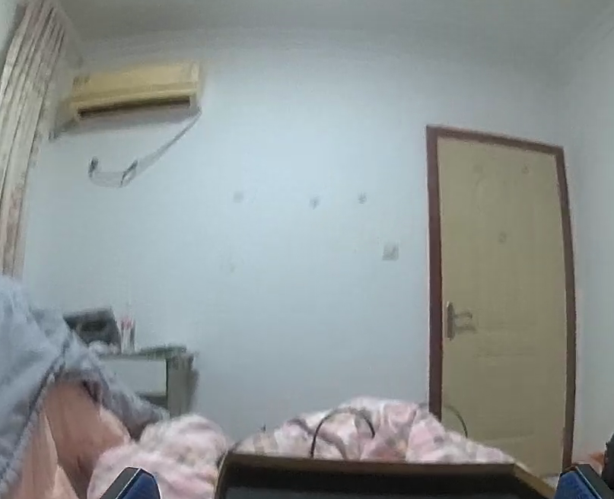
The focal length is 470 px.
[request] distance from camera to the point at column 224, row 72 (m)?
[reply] 2.52 meters from the camera.
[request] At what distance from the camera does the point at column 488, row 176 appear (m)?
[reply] I'd estimate 2.45 meters.
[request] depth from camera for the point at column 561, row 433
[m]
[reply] Looks like 2.16 meters.
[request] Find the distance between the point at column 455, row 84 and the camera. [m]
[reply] Maybe 2.58 meters.
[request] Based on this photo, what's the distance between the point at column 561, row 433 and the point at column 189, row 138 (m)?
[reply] 2.60 meters
